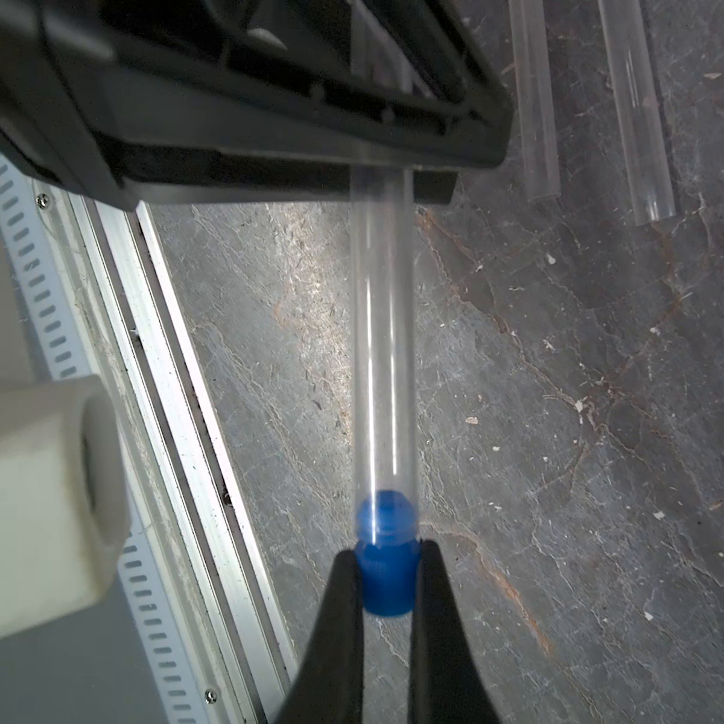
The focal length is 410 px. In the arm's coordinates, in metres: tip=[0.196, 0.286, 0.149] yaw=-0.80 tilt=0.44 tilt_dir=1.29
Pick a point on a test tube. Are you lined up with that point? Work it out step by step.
Test tube: at (387, 549)
Where the gripper would land: (378, 582)
Offset right in the image ≈ 0.004 m
Offset up in the image ≈ 0.011 m
Image right, in the arm's axes = (cos(yaw), sin(yaw)) = (cos(-0.80), sin(-0.80)) = (0.697, -0.717)
Image up, in the arm's axes = (-sin(yaw), cos(yaw)) = (0.717, 0.697)
Move = offset right · image right + offset up · image up = 0.004 · (0.697, -0.717) + 0.011 · (0.717, 0.697) = (0.011, 0.005) m
New position = tip + move = (0.196, 0.286) + (0.011, 0.005) = (0.207, 0.291) m
Length of the move = √(0.011² + 0.005²) = 0.012 m
Lined up (within 0.02 m)? 0.012 < 0.02, so yes
